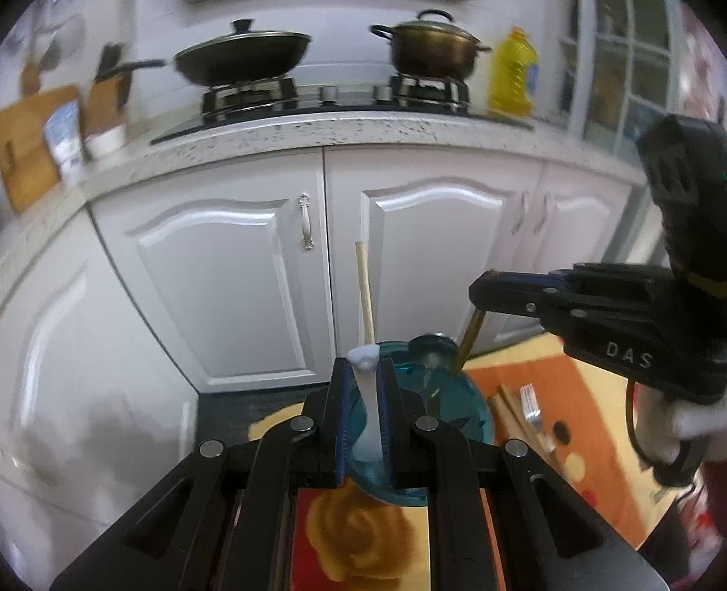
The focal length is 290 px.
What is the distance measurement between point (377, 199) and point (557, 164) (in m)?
0.409

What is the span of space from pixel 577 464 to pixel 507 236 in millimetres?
495

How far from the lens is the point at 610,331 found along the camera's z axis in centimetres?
7.5

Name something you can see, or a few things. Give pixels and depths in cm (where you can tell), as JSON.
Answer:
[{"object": "silicone spatula", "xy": [365, 293]}, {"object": "cloth", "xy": [583, 396], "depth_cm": 31.9}, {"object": "white spoon", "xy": [372, 411]}, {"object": "wok", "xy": [242, 59]}, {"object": "blue translucent cup", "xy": [464, 406], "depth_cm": 21.6}, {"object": "silver fork", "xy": [530, 411], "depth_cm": 31.0}]

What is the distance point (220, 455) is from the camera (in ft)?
0.208

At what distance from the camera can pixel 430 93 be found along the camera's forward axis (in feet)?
1.933

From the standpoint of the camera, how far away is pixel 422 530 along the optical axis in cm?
21.9

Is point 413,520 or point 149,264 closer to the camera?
point 413,520

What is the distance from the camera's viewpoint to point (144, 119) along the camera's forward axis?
652 millimetres

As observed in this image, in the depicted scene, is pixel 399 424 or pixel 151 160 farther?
pixel 151 160

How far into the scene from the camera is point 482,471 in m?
0.064

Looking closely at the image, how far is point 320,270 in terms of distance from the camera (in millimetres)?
564

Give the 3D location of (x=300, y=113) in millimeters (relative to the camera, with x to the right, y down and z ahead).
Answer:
(-100, -292, 396)

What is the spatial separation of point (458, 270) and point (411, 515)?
1.713 feet

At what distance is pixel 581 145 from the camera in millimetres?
506

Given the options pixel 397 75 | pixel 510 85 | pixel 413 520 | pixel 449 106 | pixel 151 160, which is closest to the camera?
pixel 413 520

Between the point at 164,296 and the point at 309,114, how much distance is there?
46.4 cm

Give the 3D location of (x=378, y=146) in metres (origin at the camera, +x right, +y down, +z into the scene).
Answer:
(0.024, -0.233, 0.418)
